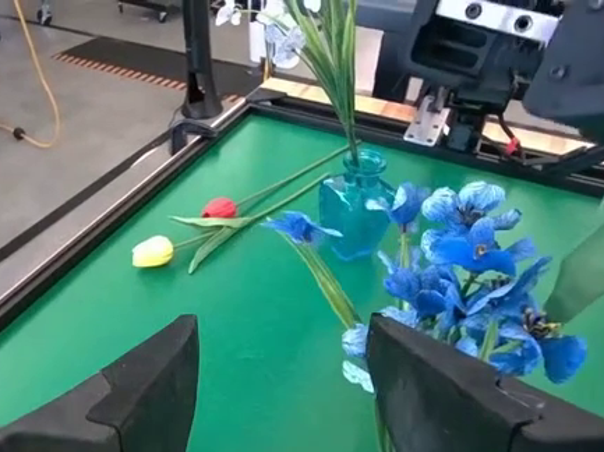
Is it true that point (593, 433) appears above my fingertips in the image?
No

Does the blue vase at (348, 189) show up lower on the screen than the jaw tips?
No

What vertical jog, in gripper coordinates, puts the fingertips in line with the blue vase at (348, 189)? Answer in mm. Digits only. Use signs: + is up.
-44

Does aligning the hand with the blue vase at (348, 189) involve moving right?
Yes

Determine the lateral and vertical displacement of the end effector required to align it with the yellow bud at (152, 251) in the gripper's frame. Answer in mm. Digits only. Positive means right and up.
(-119, -119)

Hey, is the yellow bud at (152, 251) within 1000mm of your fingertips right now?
Yes

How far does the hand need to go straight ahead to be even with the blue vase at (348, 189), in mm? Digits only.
388

